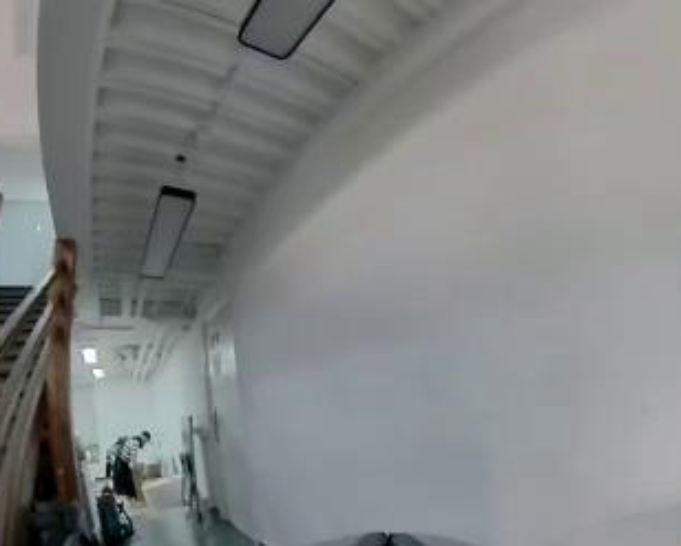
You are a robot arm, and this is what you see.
Between the point at (275, 191) and the point at (416, 513), the greater distance from the camera belongs to the point at (275, 191).
The point at (184, 162) sits 2.1 m from the camera.
The point at (463, 308) sits 1.0 m from the camera.
From where the picture was taken, the point at (231, 233) is about 3.0 m away.
